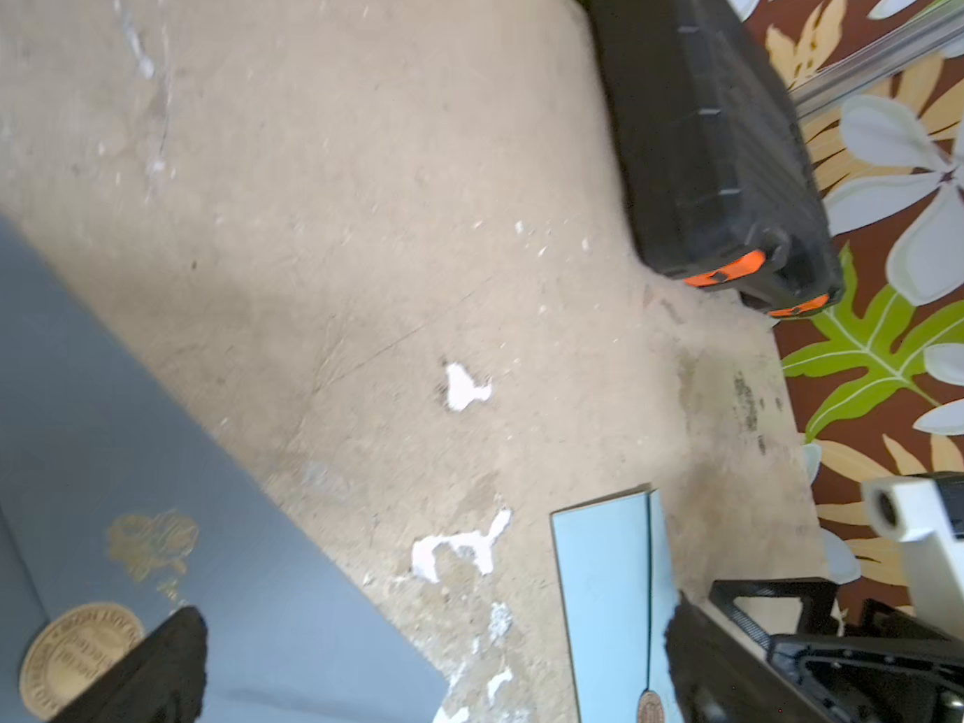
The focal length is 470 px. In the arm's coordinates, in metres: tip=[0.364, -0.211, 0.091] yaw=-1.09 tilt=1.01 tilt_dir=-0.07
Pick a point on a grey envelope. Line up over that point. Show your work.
Grey envelope: at (2, 484)
Going straight down, the gripper lands at: (286, 599)
Gap right in the picture ≈ -0.076 m
Gap up in the picture ≈ 0.029 m
Picture right, in the arm's axes = (cos(yaw), sin(yaw)) = (cos(-1.09), sin(-1.09)) = (0.462, -0.887)
Picture up, in the arm's axes = (-sin(yaw), cos(yaw)) = (0.887, 0.462)
Move = gap right · picture right + gap up · picture up = -0.076 · (0.462, -0.887) + 0.029 · (0.887, 0.462) = (-0.009, 0.081) m
Goal = tip + move = (0.364, -0.211) + (-0.009, 0.081) = (0.355, -0.130) m
Distance to move = √((-0.009)² + 0.081²) = 0.081 m
Already lined up (within 0.02 m)? 0.081 ≥ 0.02, so no
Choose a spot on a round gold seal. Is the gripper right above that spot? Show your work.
Round gold seal: at (95, 632)
Going straight down, the gripper lands at: (286, 599)
Gap right in the picture ≈ -0.050 m
Gap up in the picture ≈ -0.003 m
Picture right, in the arm's axes = (cos(yaw), sin(yaw)) = (cos(-1.09), sin(-1.09)) = (0.462, -0.887)
Picture up, in the arm's axes = (-sin(yaw), cos(yaw)) = (0.887, 0.462)
Move = gap right · picture right + gap up · picture up = -0.050 · (0.462, -0.887) + (-0.003) · (0.887, 0.462) = (-0.026, 0.043) m
Goal = tip + move = (0.364, -0.211) + (-0.026, 0.043) = (0.338, -0.168) m
Distance to move = √((-0.026)² + 0.043²) = 0.050 m
Lined up (within 0.02 m)? 0.050 ≥ 0.02, so no
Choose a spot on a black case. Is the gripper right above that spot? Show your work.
Black case: at (715, 163)
Going straight down, the gripper lands at: (286, 599)
Gap right in the picture ≈ 0.253 m
Gap up in the picture ≈ 0.252 m
Picture right, in the arm's axes = (cos(yaw), sin(yaw)) = (cos(-1.09), sin(-1.09)) = (0.462, -0.887)
Picture up, in the arm's axes = (-sin(yaw), cos(yaw)) = (0.887, 0.462)
Move = gap right · picture right + gap up · picture up = 0.253 · (0.462, -0.887) + 0.252 · (0.887, 0.462) = (0.340, -0.108) m
Goal = tip + move = (0.364, -0.211) + (0.340, -0.108) = (0.704, -0.319) m
Distance to move = √(0.340² + (-0.108)²) = 0.357 m
Lined up (within 0.02 m)? 0.357 ≥ 0.02, so no
